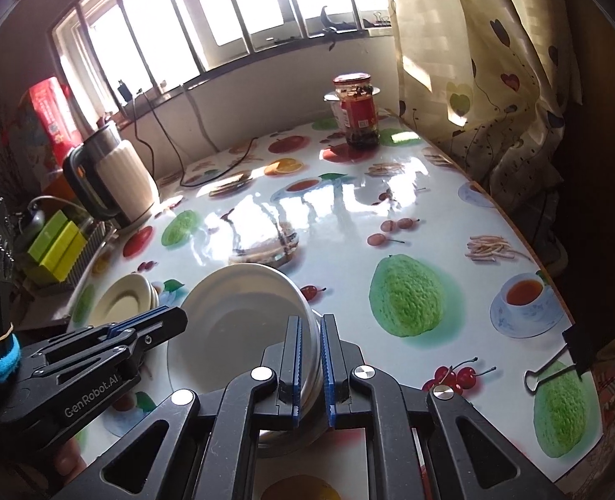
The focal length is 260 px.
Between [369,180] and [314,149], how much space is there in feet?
0.572

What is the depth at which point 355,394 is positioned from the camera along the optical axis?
0.071 m

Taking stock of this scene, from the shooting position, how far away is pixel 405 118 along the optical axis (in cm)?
52.1

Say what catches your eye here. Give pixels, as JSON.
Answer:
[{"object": "binder clip", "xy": [557, 368]}]

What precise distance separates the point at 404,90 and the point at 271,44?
35.2 cm

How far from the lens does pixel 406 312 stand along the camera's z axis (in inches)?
8.38

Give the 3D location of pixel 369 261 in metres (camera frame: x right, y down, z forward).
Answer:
(0.065, 0.012, 0.262)

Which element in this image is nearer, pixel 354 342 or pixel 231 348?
pixel 231 348

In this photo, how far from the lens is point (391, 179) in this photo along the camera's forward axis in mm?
349

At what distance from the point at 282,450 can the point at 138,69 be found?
856mm

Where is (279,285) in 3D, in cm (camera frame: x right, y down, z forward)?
(-1.7, 2.1, 15.1)

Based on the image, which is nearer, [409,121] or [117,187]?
[117,187]

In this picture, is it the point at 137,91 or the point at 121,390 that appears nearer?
the point at 121,390

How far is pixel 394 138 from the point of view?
0.439 meters

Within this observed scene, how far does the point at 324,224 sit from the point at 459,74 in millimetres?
422

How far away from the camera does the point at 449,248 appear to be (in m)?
0.243

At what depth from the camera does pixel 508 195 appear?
418 mm

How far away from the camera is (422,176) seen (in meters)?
0.337
